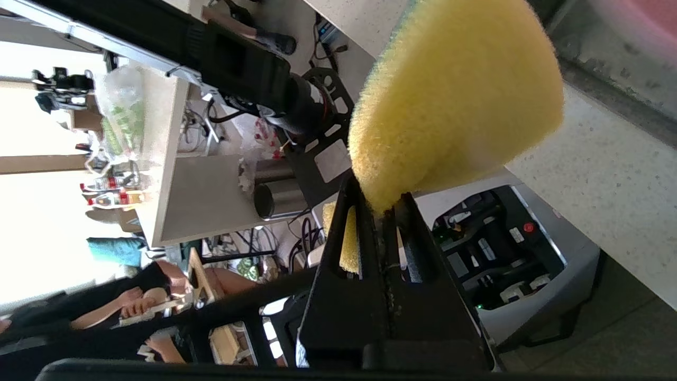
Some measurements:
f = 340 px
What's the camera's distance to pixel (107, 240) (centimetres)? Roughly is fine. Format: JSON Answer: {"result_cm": 329}
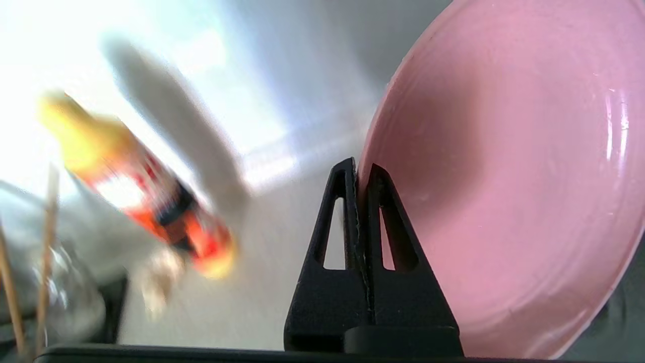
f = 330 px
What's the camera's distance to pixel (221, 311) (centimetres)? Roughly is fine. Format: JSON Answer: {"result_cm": 36}
